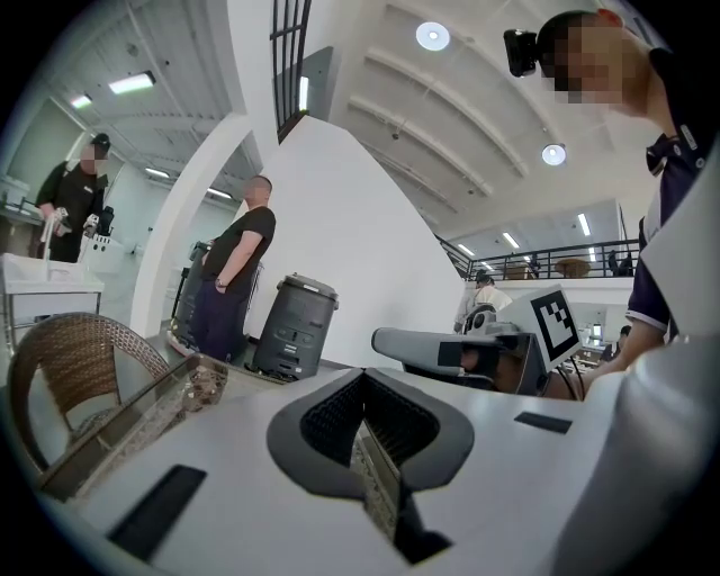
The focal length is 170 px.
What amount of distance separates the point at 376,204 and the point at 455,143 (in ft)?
12.679

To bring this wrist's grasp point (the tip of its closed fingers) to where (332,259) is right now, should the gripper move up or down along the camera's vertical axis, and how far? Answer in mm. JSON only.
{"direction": "up", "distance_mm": 404}

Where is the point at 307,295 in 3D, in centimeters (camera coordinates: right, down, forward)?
(-45.4, 6.7, 137.7)

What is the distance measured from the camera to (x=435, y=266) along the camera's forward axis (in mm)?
2647

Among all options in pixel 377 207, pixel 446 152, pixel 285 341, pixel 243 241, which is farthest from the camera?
pixel 446 152

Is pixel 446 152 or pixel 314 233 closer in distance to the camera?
pixel 314 233

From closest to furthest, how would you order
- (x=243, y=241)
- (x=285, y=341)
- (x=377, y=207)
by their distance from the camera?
(x=243, y=241) < (x=285, y=341) < (x=377, y=207)

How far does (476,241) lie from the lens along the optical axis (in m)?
6.228

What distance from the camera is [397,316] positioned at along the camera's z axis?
2.415m

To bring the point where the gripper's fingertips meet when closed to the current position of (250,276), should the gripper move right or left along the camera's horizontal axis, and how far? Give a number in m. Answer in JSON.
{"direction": "left", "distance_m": 0.680}

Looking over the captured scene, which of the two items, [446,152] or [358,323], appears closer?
[358,323]

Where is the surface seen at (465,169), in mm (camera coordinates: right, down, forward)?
(3097, -3558, 4042)

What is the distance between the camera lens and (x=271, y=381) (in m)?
0.483

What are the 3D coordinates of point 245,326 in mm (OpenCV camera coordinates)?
(-1178, 402, 1505)

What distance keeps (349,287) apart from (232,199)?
3.642m

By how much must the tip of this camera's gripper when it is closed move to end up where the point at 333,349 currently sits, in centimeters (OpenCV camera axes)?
(-37.3, 74.2, 197.3)

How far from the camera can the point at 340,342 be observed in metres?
2.117

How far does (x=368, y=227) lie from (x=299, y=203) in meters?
0.956

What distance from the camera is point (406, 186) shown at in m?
5.540

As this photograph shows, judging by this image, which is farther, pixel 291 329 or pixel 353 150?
pixel 353 150

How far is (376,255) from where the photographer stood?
2285 millimetres

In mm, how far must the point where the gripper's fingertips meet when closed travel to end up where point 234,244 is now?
1065

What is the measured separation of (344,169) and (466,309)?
2.343 meters

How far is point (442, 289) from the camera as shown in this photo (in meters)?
2.700

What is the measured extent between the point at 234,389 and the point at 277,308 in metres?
1.029

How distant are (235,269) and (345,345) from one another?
167.3 centimetres

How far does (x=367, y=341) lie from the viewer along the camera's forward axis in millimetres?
2256
